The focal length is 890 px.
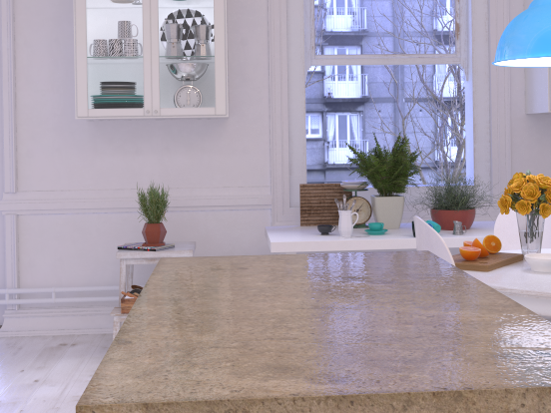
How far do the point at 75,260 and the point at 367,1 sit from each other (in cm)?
234

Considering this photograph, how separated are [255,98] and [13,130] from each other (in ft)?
4.60

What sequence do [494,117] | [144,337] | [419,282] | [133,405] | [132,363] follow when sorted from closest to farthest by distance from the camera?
[133,405], [132,363], [144,337], [419,282], [494,117]

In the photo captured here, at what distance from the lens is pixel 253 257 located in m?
2.11

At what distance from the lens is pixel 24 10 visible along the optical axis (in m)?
5.11

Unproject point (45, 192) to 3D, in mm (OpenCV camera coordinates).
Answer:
(-1335, -87, 5189)

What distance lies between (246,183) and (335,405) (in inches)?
168

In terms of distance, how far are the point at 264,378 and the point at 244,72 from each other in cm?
424

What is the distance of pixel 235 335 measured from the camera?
1305 mm

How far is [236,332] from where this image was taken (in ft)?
4.35

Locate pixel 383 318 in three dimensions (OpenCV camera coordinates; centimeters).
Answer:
(17, 18, 140)

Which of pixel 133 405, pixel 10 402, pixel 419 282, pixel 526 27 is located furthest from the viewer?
pixel 10 402

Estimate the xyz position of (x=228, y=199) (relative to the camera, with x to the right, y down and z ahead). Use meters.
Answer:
(-0.28, -0.05, 5.23)

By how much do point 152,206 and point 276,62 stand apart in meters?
1.19

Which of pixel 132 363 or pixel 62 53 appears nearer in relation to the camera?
pixel 132 363

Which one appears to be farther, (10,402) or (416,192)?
(416,192)

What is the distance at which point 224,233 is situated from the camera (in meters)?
5.27

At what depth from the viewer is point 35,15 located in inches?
201

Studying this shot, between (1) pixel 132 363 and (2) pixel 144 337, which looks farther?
(2) pixel 144 337

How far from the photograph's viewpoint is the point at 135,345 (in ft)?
4.13

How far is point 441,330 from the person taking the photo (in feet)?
4.29

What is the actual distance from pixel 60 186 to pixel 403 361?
431 centimetres

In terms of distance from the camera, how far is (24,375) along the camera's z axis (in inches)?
171
